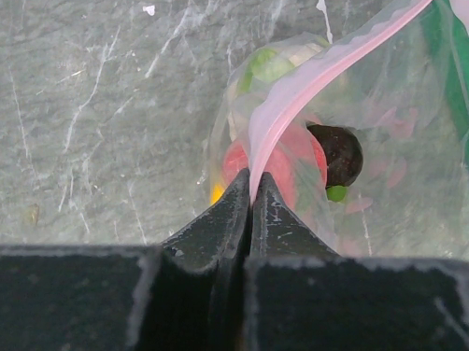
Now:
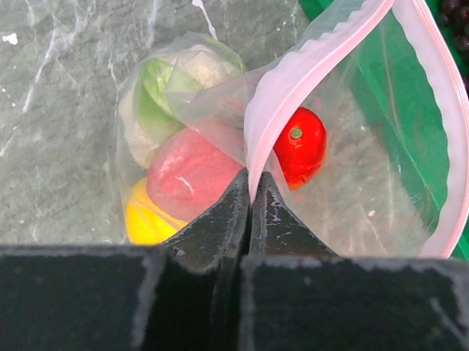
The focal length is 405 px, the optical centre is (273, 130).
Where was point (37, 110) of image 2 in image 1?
[157, 78]
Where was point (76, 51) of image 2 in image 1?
[201, 32]
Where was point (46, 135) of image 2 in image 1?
[159, 103]
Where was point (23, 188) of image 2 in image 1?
[130, 145]
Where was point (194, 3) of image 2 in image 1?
[318, 6]
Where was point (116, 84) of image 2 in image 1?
[230, 69]
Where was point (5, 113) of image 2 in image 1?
[130, 75]
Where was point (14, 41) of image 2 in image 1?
[151, 12]
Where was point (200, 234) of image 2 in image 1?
on the gripper
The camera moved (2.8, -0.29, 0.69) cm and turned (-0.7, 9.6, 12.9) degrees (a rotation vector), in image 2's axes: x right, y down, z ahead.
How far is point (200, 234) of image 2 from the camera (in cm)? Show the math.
Same point in image 1: it moves with the camera, so can't triangulate
Depth ~ 8.7 cm
